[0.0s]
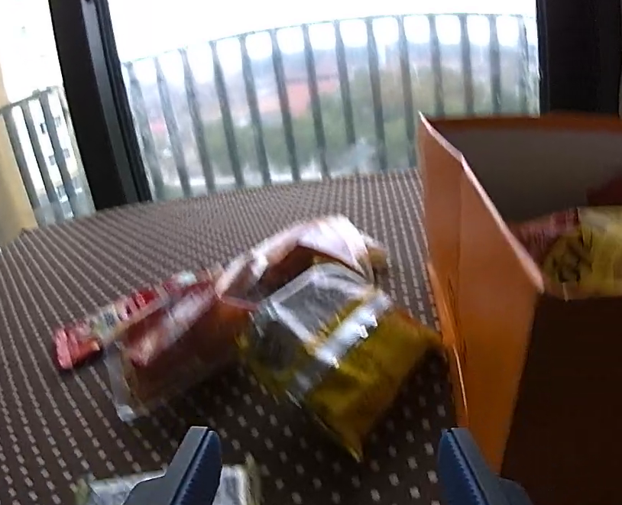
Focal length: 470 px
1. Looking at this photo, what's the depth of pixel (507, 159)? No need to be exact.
~28 cm.
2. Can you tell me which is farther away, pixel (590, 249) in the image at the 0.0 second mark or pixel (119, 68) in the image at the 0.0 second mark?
Pixel (119, 68) in the image at the 0.0 second mark.
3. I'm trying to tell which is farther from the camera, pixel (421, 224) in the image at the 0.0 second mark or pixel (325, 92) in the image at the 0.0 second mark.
Pixel (325, 92) in the image at the 0.0 second mark.
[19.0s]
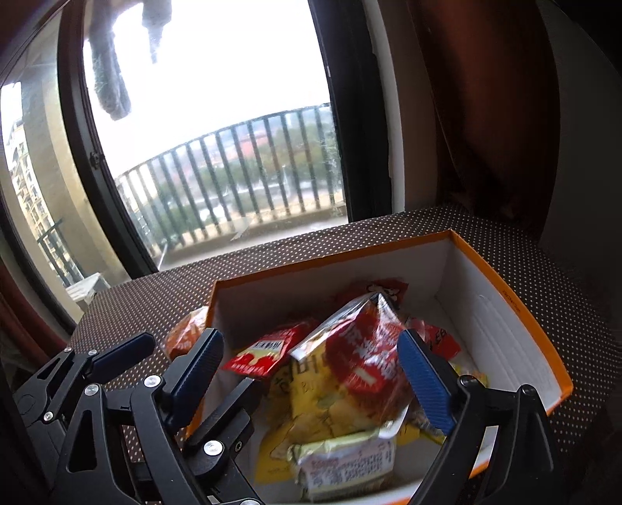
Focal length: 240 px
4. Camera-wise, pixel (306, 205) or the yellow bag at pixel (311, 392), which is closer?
The yellow bag at pixel (311, 392).
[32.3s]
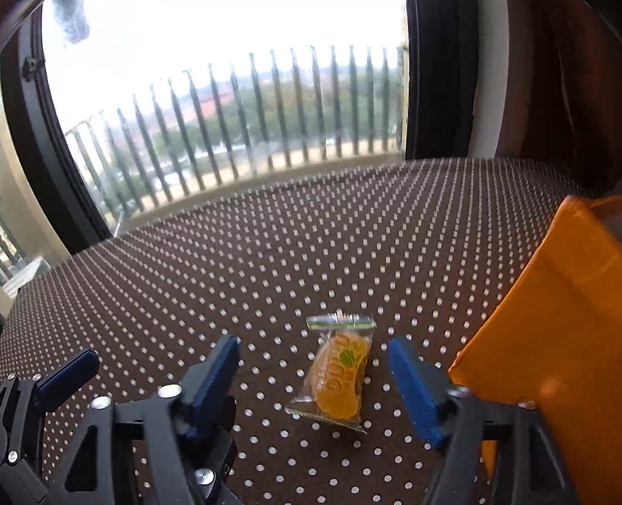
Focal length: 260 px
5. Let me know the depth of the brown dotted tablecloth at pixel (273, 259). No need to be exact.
~21 cm.
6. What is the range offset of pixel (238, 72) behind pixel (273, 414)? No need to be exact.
~24 cm.
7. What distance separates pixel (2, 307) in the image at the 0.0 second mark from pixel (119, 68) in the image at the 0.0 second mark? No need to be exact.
~46 cm.
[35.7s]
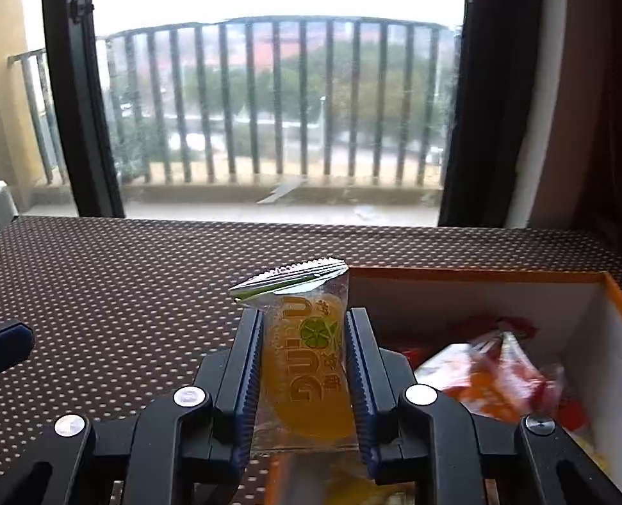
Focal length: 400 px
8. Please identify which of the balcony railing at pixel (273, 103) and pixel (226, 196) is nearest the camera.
The balcony railing at pixel (273, 103).
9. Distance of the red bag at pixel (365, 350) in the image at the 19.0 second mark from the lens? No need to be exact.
~18 cm.
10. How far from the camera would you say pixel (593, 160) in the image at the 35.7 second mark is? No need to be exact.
~53 cm.
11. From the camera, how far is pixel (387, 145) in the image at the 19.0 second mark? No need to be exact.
~53 cm.
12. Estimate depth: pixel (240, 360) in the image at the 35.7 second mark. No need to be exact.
~10 cm.
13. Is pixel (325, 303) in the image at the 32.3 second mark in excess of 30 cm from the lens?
Nope.
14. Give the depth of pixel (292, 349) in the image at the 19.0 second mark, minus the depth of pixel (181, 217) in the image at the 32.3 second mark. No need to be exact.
-8 cm.
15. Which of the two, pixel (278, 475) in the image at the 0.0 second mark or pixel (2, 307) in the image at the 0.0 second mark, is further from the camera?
Pixel (2, 307) in the image at the 0.0 second mark.
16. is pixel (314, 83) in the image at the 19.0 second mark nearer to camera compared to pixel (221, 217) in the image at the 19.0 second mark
Yep.
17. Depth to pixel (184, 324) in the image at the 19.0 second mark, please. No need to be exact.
~31 cm.
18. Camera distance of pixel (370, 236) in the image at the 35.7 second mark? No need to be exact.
~55 cm.
